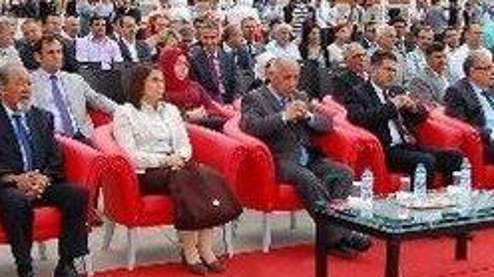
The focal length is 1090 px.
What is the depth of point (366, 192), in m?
6.465
